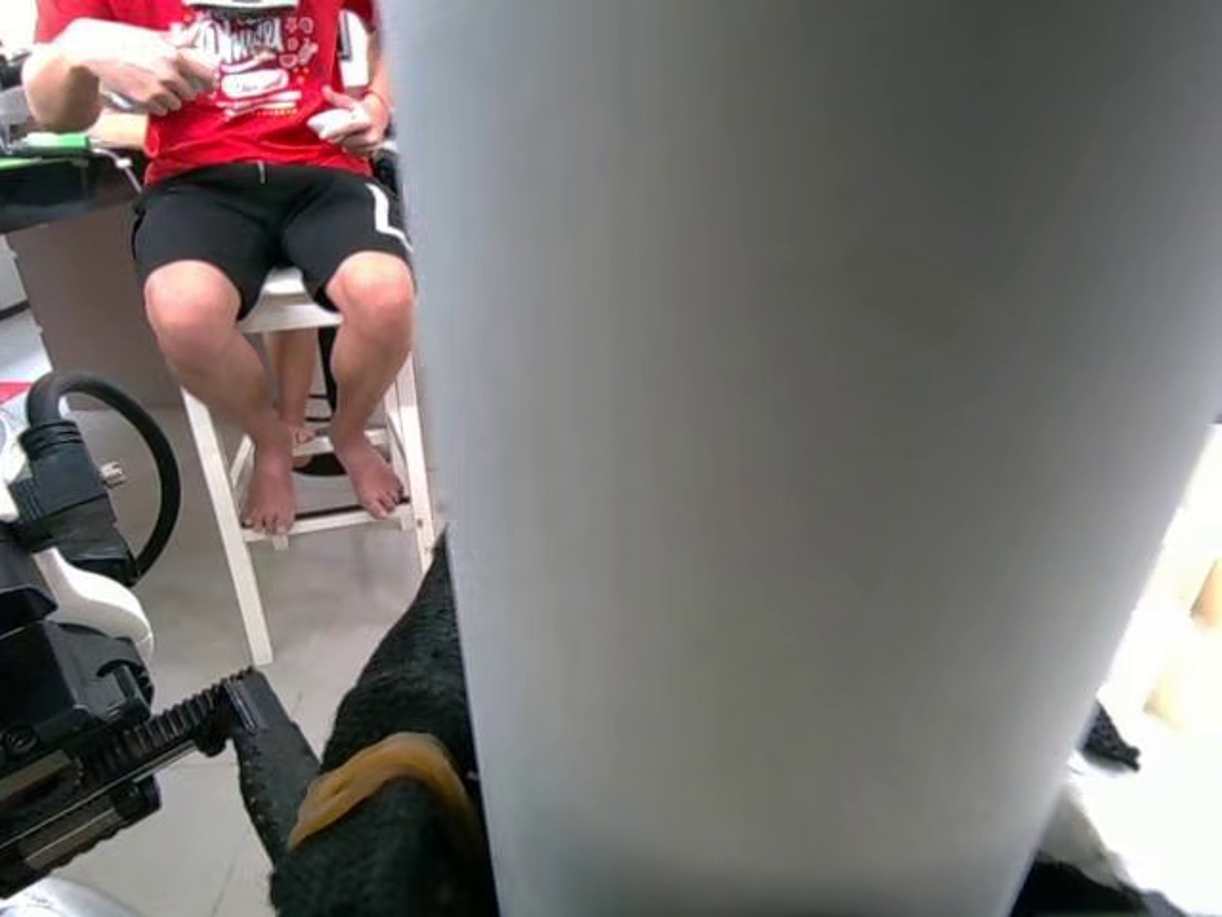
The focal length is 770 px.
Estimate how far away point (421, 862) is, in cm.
6.4
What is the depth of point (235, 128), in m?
0.989
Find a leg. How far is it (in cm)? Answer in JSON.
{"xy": [800, 440], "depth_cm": 4.6}
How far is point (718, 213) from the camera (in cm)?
4.2
